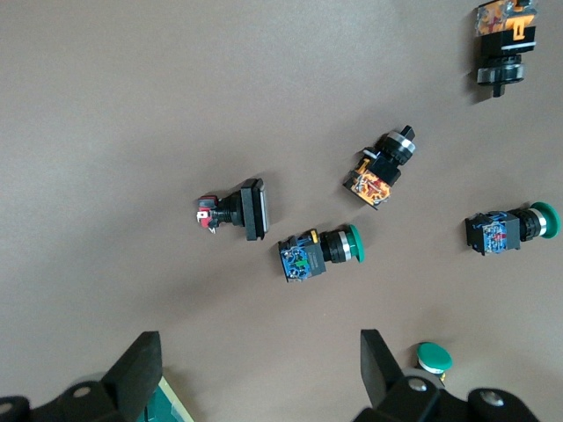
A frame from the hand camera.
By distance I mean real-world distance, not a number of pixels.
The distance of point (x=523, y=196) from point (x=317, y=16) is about 27.8 centimeters.
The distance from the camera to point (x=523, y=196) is 35.4 centimeters.
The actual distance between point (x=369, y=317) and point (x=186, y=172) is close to 24.0 centimeters.
